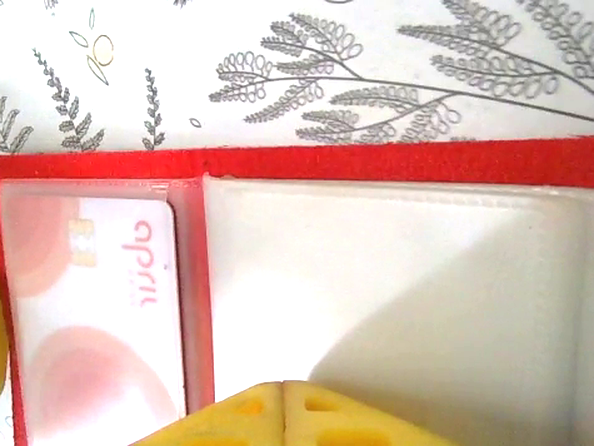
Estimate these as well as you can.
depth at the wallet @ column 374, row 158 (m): 0.084
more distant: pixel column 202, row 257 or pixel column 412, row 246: pixel column 202, row 257
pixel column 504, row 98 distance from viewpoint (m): 0.076
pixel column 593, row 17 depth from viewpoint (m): 0.069
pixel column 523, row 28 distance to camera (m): 0.073
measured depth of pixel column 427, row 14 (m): 0.079
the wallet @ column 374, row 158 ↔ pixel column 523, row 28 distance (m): 0.029
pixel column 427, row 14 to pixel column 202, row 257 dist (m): 0.062
